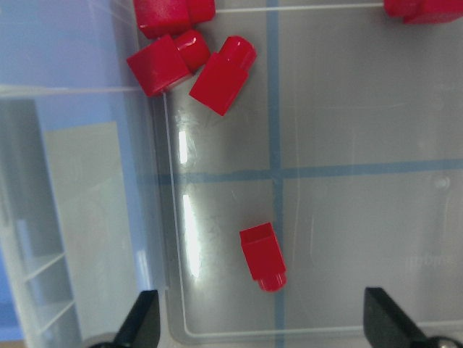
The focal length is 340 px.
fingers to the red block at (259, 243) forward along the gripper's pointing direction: 0.123 m
